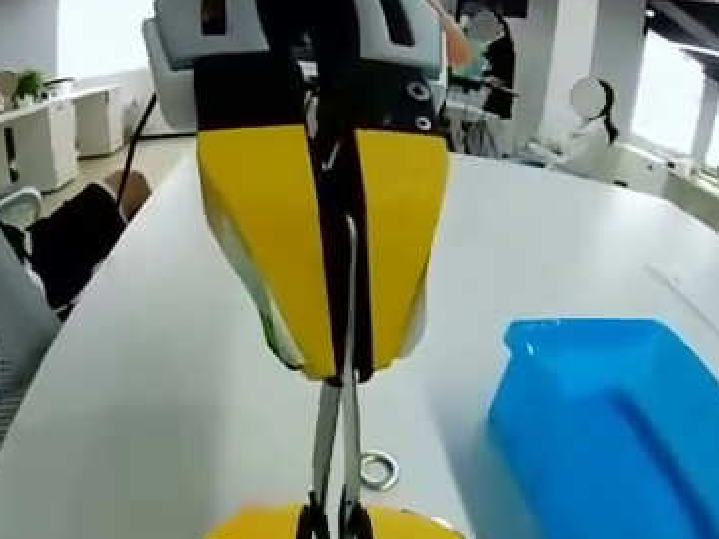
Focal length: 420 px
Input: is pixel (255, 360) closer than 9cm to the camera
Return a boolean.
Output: False
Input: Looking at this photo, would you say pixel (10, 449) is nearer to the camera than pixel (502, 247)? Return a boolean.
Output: True
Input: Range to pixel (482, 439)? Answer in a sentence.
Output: The z-distance from the camera to pixel (482, 439) is 18.2cm.
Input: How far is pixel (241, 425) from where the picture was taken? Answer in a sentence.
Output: The distance between the lens and pixel (241, 425) is 17.3cm.
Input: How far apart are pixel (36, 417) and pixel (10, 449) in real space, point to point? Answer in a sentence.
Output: The distance separating pixel (36, 417) and pixel (10, 449) is roughly 2.3cm.
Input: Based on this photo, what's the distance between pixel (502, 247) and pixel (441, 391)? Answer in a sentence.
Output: The vector from pixel (502, 247) to pixel (441, 391) has a length of 22.9cm.
